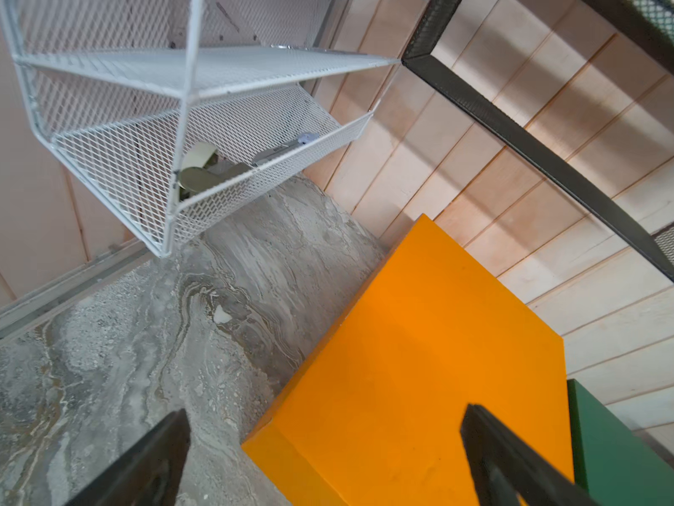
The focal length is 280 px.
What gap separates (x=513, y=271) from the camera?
1.534ft

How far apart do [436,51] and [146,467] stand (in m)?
0.453

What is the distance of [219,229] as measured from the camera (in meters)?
0.382

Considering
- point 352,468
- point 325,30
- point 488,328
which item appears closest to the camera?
point 352,468

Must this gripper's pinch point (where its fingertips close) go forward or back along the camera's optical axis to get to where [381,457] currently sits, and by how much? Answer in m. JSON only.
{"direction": "forward", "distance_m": 0.095}

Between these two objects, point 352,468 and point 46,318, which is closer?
point 352,468

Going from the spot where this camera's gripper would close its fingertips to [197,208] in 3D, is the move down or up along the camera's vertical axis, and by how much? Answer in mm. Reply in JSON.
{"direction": "up", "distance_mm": 80}

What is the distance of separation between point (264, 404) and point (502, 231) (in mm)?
404

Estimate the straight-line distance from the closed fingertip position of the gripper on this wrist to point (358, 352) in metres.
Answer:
0.138

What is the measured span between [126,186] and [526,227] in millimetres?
488

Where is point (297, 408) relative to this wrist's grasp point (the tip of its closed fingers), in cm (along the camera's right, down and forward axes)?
(-2.3, 4.3, 8.9)

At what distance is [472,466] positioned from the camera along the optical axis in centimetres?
9.0

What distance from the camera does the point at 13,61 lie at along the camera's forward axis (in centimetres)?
16.8

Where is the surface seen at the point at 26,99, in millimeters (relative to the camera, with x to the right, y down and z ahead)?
(-200, -92, 176)

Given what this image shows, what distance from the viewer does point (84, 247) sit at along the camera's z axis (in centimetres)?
29.8

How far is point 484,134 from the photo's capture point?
39.7 centimetres

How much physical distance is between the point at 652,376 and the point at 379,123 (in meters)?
0.561

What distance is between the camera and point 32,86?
17.6 centimetres

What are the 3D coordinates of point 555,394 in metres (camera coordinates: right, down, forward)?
(0.235, 0.143, 0.311)

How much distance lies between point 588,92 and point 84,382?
57.7 centimetres

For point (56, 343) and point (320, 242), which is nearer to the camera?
point (56, 343)

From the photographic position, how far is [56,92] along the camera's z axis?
18.7 cm

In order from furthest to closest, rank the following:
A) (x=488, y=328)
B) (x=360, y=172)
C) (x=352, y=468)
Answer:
1. (x=360, y=172)
2. (x=488, y=328)
3. (x=352, y=468)

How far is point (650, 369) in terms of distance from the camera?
1.476 ft

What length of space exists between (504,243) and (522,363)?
0.195 meters

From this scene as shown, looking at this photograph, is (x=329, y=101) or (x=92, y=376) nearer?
(x=92, y=376)

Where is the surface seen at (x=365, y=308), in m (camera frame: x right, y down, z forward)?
(0.025, 0.047, 0.258)
